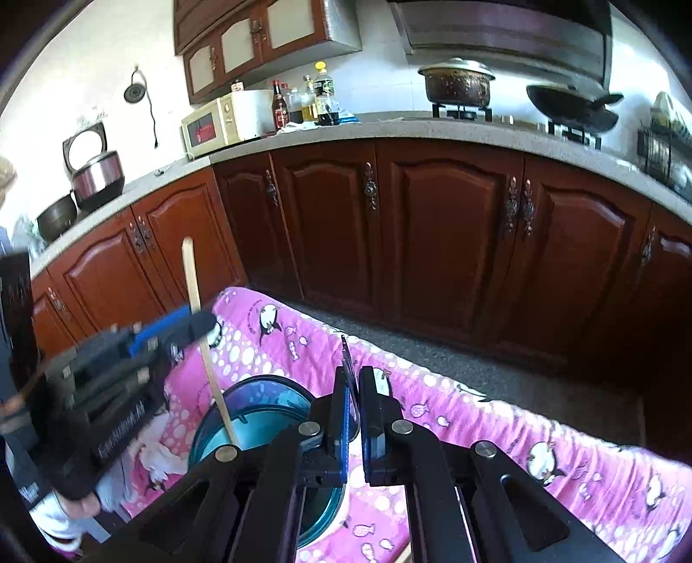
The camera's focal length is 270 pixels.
Query: Compute the depth of the spot at pixel column 443, row 124 in camera coordinates. Reply in plain English.
Result: It's roughly 49.3 cm from the lens.
Query: the depth at the spot at pixel column 251, row 282? Reply in plain English.
Result: That's 138.0 cm.
Query: Less than 60 cm from the camera: is that where the spot at pixel column 313, row 243 is? (Y/N)
Result: N
Query: For this image, is the camera closer to the spot at pixel column 155, row 281 or not, when compared with the spot at pixel column 131, row 335? (Y/N)
Result: N
